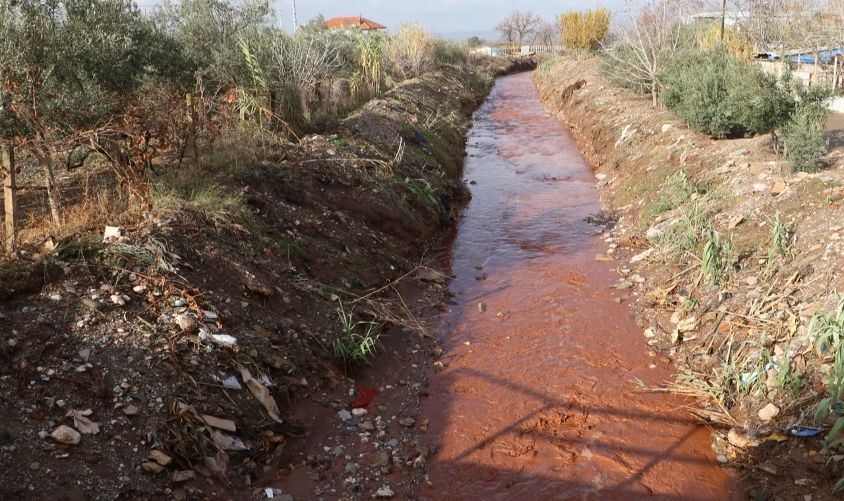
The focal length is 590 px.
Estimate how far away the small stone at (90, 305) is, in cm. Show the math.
Edges: (80, 300), (103, 308)
True size ≈ 20.9 cm
Size in the image = √((103 − 80)² + (308 − 300)²) = 24 px
Distance from the camera = focal length × true size ÷ size in the image = 590 × 20.9 ÷ 24 = 513.8 cm
